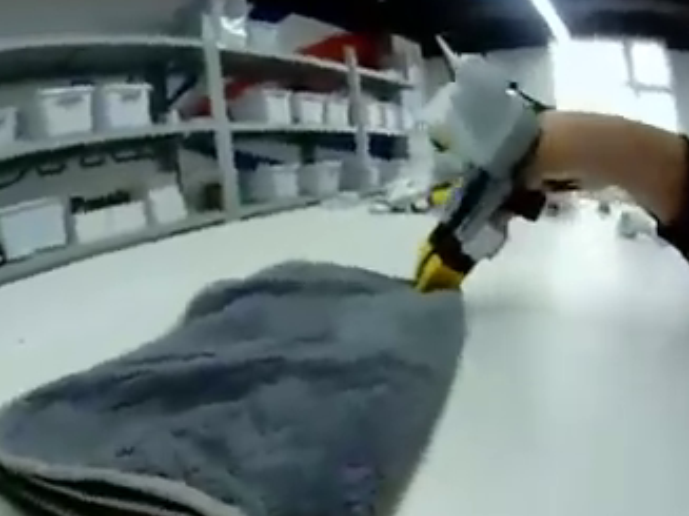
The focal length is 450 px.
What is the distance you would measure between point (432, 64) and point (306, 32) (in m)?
2.327

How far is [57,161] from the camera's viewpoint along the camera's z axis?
7.988ft

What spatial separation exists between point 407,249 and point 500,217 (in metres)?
0.341

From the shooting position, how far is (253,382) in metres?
0.191

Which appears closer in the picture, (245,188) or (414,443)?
(414,443)

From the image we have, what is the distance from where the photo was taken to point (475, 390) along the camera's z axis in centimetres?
23.6

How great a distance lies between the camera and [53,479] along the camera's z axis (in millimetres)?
122

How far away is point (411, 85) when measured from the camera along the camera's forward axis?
16.049 feet

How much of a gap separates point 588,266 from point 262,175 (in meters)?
3.104

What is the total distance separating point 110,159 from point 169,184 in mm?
499

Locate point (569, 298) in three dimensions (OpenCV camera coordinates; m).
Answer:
(0.222, 0.028, 0.397)

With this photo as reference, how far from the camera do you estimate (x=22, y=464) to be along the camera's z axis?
128 millimetres

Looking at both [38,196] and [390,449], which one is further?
[38,196]

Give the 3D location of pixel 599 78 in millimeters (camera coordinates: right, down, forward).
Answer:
(3509, -2562, 4996)

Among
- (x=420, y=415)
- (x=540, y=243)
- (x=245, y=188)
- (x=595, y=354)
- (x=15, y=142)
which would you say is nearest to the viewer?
(x=420, y=415)

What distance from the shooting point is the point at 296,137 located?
13.640ft

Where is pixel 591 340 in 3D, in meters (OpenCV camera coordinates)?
(0.187, 0.050, 0.294)

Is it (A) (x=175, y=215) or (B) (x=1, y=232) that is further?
(A) (x=175, y=215)

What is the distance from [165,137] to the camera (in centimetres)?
307.8

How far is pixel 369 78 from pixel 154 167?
2.338 m

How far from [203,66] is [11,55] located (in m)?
1.541

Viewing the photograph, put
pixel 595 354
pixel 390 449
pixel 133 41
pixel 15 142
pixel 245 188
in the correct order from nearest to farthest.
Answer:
pixel 390 449 < pixel 595 354 < pixel 15 142 < pixel 133 41 < pixel 245 188

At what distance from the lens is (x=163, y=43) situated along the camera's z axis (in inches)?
92.43
